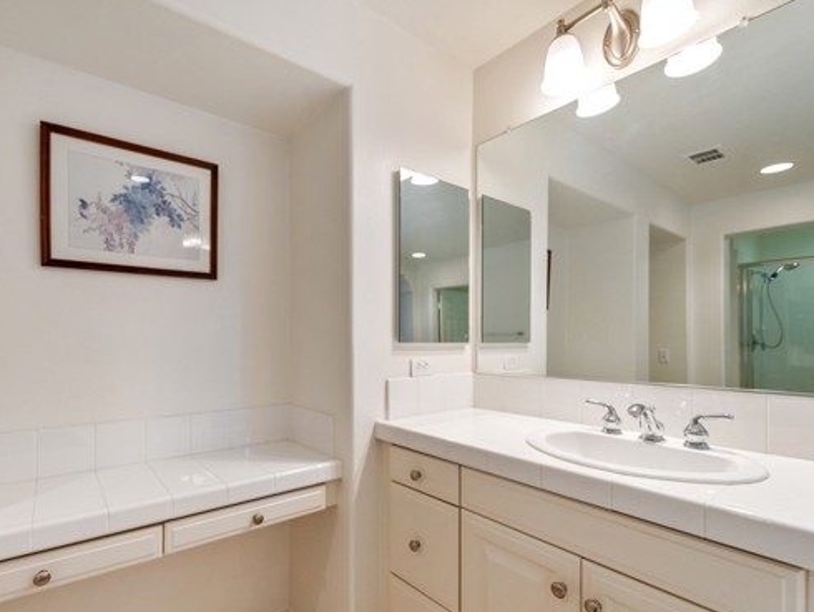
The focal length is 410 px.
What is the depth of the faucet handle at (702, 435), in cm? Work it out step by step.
Edges: (684, 445), (733, 416)
Actual span ≈ 14.9 cm
Span in the image = √((733 − 684)² + (445 − 416)²) = 57 px
Distance from the camera = focal length × actual span ÷ span in the image = 410 × 14.9 ÷ 57 = 107.2 cm
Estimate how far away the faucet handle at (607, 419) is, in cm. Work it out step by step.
Edges: (585, 399), (621, 433)
Actual span ≈ 15.3 cm
Span in the image = √((621 − 585)² + (433 − 399)²) = 50 px
Distance from the camera = focal length × actual span ÷ span in the image = 410 × 15.3 ÷ 50 = 125.5 cm
